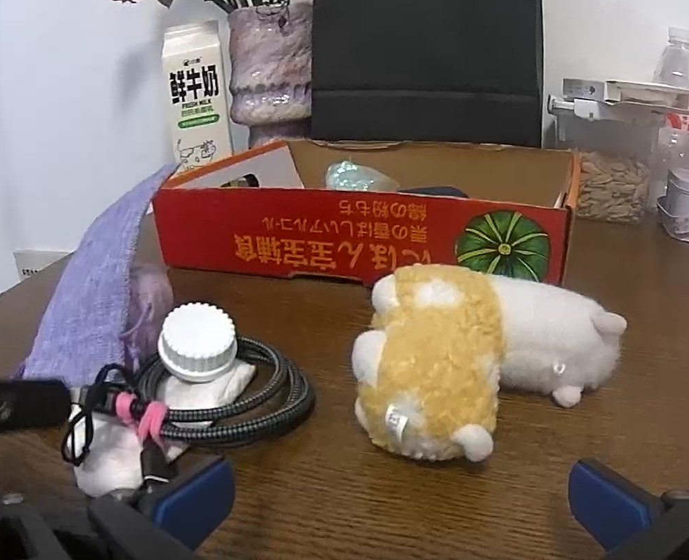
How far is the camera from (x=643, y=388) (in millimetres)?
226

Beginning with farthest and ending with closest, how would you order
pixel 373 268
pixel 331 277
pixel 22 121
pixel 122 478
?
pixel 22 121 > pixel 331 277 > pixel 373 268 > pixel 122 478

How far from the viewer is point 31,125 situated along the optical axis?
3.115 feet

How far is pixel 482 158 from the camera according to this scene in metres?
0.498

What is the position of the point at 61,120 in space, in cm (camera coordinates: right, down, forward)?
(-58.3, -33.8, 90.5)

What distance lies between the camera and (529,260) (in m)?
0.295

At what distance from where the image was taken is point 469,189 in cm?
51.7

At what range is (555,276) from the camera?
0.291 meters

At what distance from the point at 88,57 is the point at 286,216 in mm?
750

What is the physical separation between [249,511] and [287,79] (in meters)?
0.499

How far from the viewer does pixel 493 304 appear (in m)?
0.212

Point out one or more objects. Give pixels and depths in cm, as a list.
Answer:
- red box (364, 237): 33.7 cm

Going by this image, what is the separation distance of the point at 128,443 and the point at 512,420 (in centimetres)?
17.0

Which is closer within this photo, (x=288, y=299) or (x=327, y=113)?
(x=288, y=299)

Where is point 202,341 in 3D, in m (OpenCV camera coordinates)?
(-0.069, 0.028, 0.240)

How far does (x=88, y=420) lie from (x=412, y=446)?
137 mm

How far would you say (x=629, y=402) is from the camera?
21.7 cm

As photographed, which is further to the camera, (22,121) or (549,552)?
(22,121)
